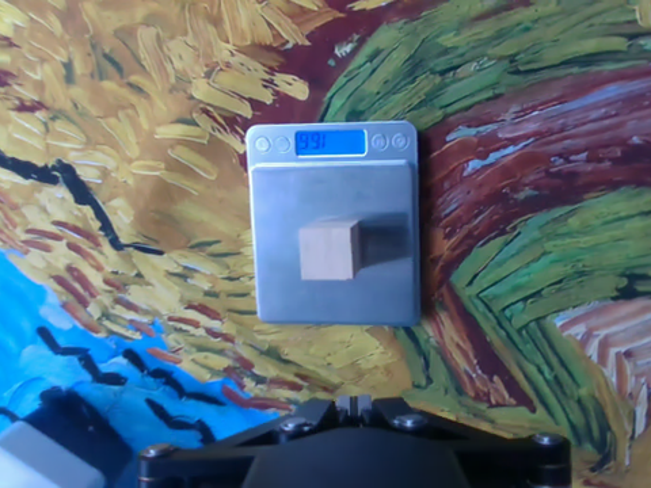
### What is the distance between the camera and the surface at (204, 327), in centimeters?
It's 41.9 centimeters away.

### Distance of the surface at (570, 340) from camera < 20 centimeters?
no

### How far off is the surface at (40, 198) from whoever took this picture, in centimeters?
I'd estimate 42.5 centimeters.

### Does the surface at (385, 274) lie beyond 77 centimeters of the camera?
no

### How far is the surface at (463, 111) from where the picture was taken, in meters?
The surface at (463, 111) sits about 0.360 meters away.

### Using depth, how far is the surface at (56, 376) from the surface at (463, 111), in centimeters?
The distance is about 33.2 centimeters.

